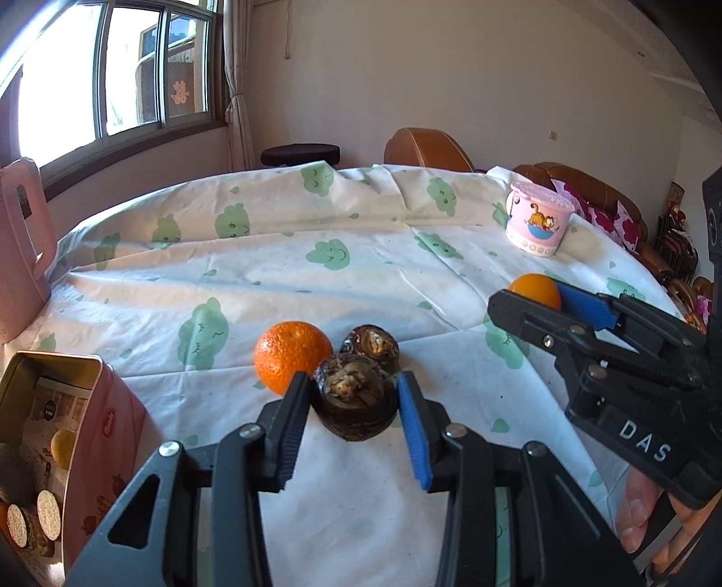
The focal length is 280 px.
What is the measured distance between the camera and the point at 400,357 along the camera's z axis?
183 mm

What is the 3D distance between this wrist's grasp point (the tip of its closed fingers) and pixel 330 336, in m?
0.07

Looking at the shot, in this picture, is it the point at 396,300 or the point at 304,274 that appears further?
the point at 304,274

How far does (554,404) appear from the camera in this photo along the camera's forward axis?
0.14 metres

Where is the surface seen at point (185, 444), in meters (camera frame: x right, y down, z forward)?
(-0.096, 0.077, 0.123)

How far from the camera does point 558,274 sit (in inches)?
11.32

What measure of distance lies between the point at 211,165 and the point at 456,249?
2031 mm

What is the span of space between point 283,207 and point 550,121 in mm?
2881

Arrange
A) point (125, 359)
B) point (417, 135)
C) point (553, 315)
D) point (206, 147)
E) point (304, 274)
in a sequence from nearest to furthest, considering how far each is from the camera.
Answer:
1. point (553, 315)
2. point (125, 359)
3. point (304, 274)
4. point (417, 135)
5. point (206, 147)

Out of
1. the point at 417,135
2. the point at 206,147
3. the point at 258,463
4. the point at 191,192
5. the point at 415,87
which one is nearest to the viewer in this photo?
the point at 258,463

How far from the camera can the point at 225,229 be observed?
297 mm

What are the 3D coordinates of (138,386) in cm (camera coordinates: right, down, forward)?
(-15.1, 5.5, 14.5)

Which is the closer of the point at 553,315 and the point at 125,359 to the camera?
the point at 553,315

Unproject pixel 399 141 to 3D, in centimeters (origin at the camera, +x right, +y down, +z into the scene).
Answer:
(27.4, -99.9, 141.0)

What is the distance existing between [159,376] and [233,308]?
82 millimetres

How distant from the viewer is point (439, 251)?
294 mm

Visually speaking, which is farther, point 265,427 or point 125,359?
point 125,359

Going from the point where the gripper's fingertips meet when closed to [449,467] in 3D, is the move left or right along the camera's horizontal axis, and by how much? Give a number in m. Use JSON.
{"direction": "right", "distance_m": 0.028}

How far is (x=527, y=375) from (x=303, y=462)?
16.0 cm

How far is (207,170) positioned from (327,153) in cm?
88.4

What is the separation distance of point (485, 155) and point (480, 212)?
2283mm

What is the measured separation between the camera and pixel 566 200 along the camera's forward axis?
0.30m

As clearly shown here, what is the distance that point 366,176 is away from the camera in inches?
13.77

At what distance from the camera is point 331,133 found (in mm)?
2011

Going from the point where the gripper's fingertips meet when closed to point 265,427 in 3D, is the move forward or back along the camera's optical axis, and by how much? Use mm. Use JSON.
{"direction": "back", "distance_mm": 50}

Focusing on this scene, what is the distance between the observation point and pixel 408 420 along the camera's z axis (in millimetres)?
94

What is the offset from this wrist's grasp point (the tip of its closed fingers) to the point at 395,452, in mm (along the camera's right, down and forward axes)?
(23, 42, 2)
